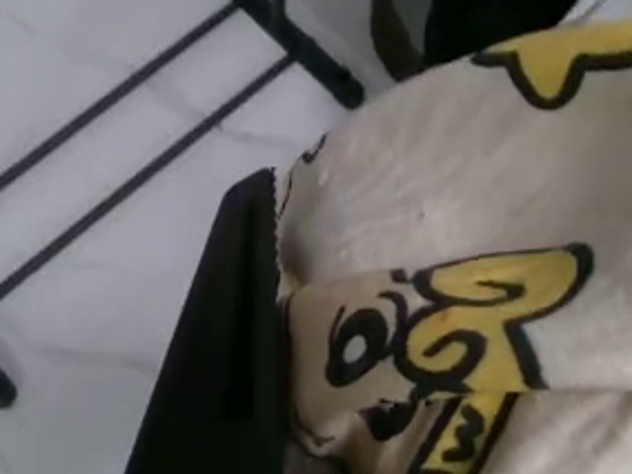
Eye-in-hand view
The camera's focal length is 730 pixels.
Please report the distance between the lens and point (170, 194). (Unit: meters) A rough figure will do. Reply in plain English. About 1.13 meters from the camera.
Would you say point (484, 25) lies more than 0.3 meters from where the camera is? yes
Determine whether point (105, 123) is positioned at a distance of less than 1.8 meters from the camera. yes
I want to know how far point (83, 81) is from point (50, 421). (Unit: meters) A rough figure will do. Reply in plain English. Just about 0.56 meters.
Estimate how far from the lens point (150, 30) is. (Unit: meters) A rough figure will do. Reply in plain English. I'd estimate 1.22 meters.
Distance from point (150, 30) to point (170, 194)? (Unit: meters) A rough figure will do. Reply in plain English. About 0.31 meters.
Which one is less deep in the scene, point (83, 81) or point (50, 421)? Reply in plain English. Closer: point (50, 421)
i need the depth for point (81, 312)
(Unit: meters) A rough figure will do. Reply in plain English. Roughly 1.05 meters from the viewpoint.
